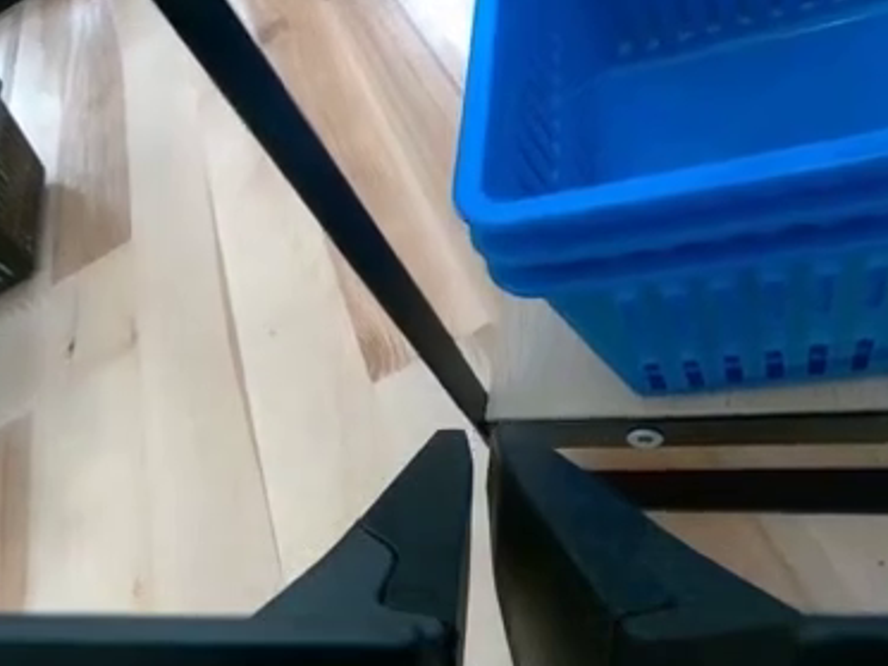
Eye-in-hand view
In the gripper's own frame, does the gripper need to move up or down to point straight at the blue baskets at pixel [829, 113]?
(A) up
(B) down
(A) up
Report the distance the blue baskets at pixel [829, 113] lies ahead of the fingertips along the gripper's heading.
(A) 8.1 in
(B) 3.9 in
(B) 3.9 in
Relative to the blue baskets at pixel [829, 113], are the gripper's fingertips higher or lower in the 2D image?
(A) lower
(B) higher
(A) lower
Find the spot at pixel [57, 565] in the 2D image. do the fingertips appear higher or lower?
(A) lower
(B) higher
(B) higher
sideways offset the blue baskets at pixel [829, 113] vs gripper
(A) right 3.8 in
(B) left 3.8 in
(A) right 3.8 in
